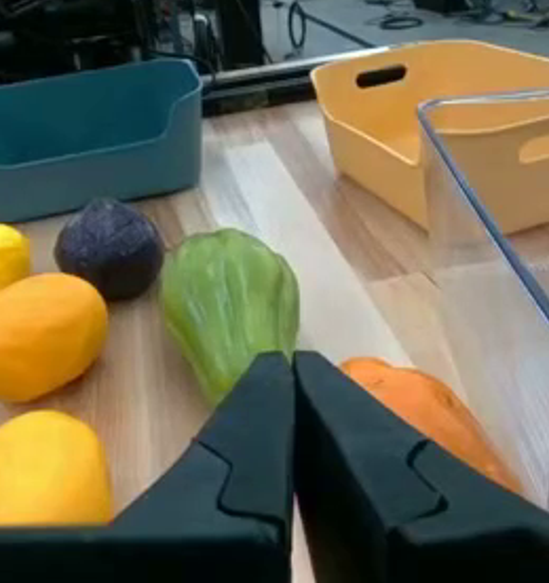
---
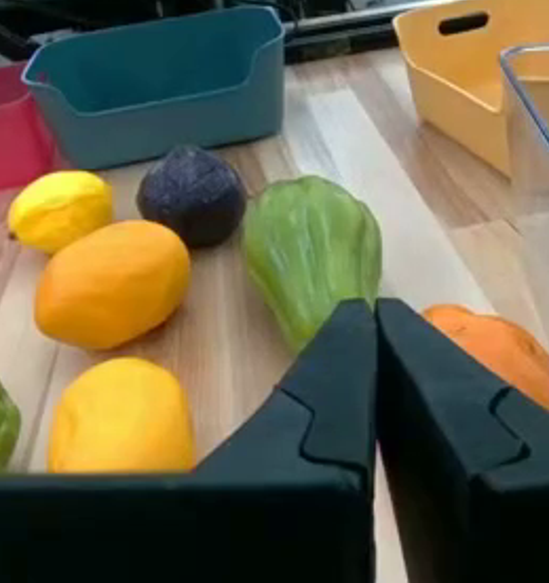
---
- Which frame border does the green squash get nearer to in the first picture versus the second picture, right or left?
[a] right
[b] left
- [b] left
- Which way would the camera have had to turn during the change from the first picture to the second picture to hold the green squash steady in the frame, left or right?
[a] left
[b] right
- [b] right
